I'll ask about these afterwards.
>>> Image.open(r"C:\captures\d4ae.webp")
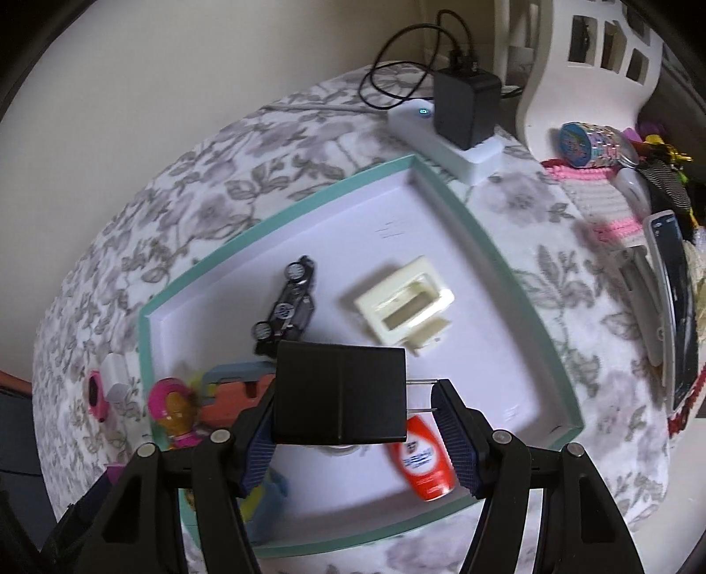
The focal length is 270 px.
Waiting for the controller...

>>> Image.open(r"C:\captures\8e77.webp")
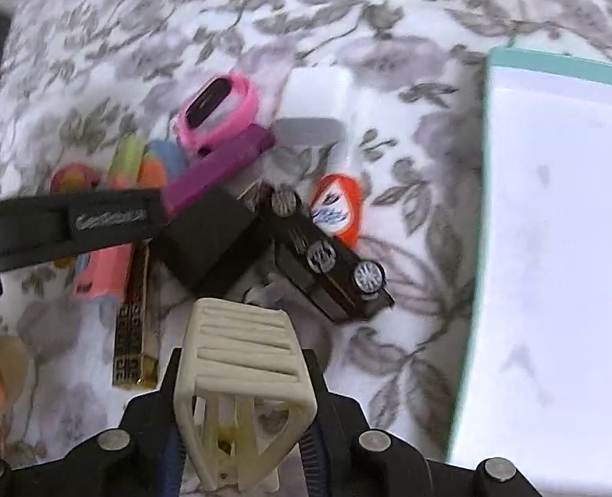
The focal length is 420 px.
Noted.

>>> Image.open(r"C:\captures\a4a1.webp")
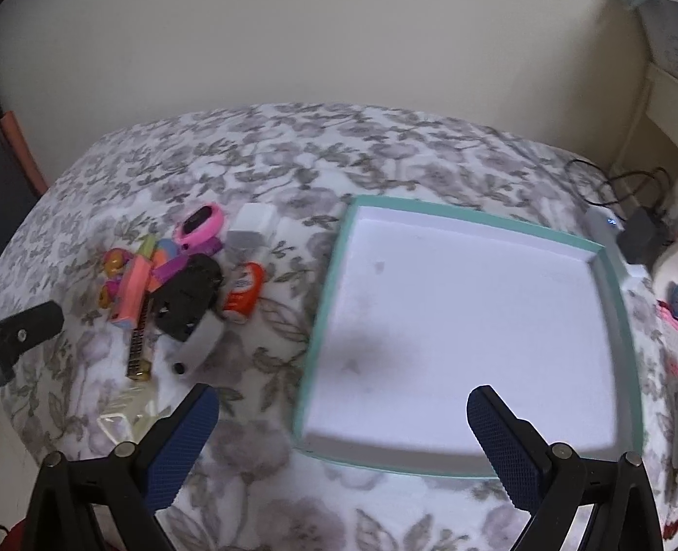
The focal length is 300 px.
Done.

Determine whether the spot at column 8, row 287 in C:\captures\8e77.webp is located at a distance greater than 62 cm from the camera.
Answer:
no
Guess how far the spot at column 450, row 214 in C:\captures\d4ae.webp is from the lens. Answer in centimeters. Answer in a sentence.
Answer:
It's roughly 18.5 cm from the lens.
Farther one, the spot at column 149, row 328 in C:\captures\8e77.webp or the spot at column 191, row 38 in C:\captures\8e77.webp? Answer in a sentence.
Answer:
I think the spot at column 191, row 38 in C:\captures\8e77.webp.
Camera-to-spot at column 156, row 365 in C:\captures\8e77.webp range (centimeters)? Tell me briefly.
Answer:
Looks like 20.6 cm.
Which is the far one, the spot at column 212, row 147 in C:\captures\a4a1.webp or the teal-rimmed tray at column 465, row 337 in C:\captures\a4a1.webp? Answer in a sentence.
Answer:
The spot at column 212, row 147 in C:\captures\a4a1.webp is more distant.
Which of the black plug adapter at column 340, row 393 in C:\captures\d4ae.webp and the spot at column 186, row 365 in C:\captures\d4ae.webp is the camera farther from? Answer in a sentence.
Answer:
The spot at column 186, row 365 in C:\captures\d4ae.webp, it's more distant.
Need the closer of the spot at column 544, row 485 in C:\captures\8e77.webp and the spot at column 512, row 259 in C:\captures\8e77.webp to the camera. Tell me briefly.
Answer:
Going with the spot at column 544, row 485 in C:\captures\8e77.webp.
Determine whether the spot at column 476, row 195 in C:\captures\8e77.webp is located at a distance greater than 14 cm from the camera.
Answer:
yes
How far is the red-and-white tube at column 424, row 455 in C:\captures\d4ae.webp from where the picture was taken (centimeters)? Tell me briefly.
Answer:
Close to 13.3 cm.
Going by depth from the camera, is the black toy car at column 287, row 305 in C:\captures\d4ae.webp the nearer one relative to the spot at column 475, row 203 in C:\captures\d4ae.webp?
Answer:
yes
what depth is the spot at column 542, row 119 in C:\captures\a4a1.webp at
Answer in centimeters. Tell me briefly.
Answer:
41.7 cm, roughly.
